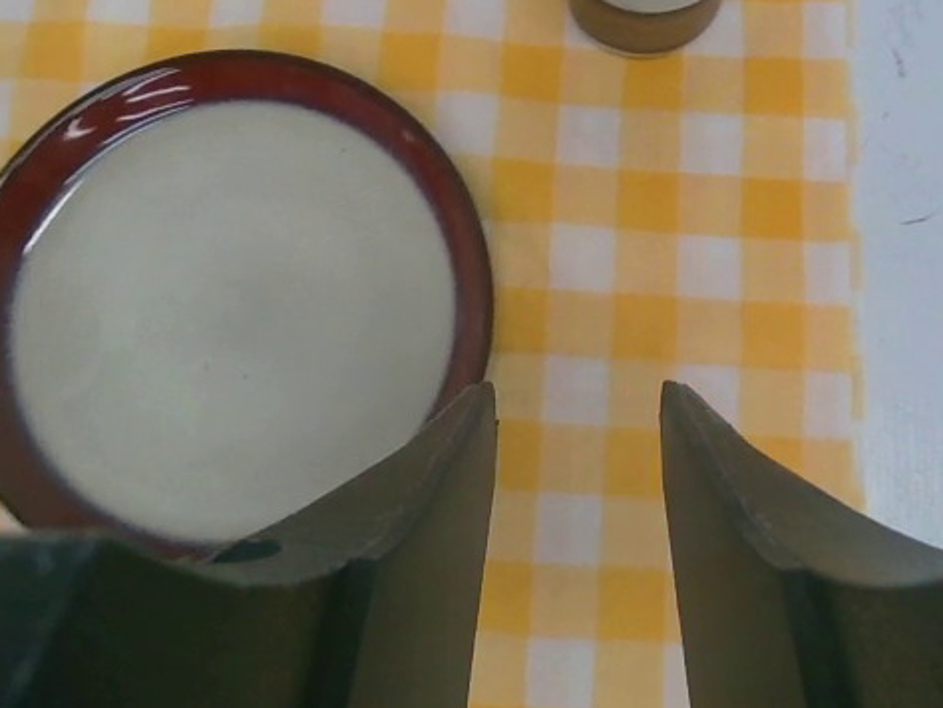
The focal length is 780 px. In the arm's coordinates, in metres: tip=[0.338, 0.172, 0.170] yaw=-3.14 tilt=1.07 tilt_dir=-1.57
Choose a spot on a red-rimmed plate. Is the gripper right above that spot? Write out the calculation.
Red-rimmed plate: at (219, 291)
Going straight down, the gripper lands at: (584, 429)
Offset right in the picture ≈ -0.141 m
Offset up in the picture ≈ 0.053 m
Picture right, in the arm's axes = (cos(yaw), sin(yaw)) = (cos(-3.14), sin(-3.14)) = (-1.000, -0.002)
Picture up, in the arm's axes = (-sin(yaw), cos(yaw)) = (0.002, -1.000)
Move = offset right · picture right + offset up · picture up = -0.141 · (-1.000, -0.002) + 0.053 · (0.002, -1.000) = (0.141, -0.053) m
Goal = tip + move = (0.338, 0.172) + (0.141, -0.053) = (0.479, 0.119) m
Distance to move = √(0.141² + (-0.053)²) = 0.151 m
Lined up (within 0.02 m)? 0.151 ≥ 0.02, so no
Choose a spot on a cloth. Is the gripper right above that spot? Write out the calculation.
Cloth: at (663, 199)
Going straight down, the gripper lands at: (584, 429)
Offset right in the picture ≈ 0.032 m
Offset up in the picture ≈ 0.091 m
Picture right, in the arm's axes = (cos(yaw), sin(yaw)) = (cos(-3.14), sin(-3.14)) = (-1.000, -0.002)
Picture up, in the arm's axes = (-sin(yaw), cos(yaw)) = (0.002, -1.000)
Move = offset right · picture right + offset up · picture up = 0.032 · (-1.000, -0.002) + 0.091 · (0.002, -1.000) = (-0.032, -0.091) m
Goal = tip + move = (0.338, 0.172) + (-0.032, -0.091) = (0.306, 0.081) m
Distance to move = √((-0.032)² + (-0.091)²) = 0.096 m
Lined up (within 0.02 m)? 0.096 ≥ 0.02, so no
